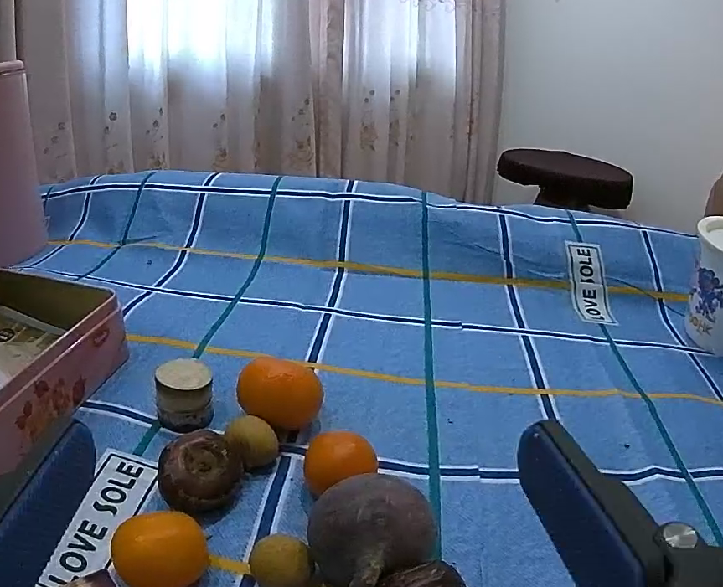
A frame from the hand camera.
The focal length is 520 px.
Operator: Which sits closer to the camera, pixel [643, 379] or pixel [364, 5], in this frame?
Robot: pixel [643, 379]
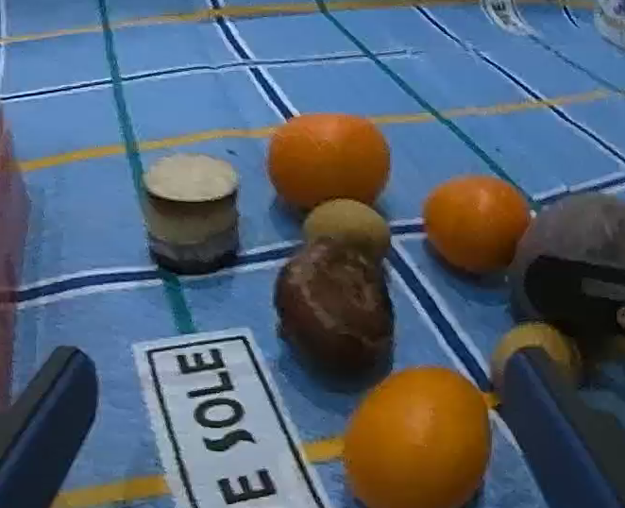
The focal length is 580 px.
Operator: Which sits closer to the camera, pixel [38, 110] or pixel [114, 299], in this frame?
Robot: pixel [114, 299]
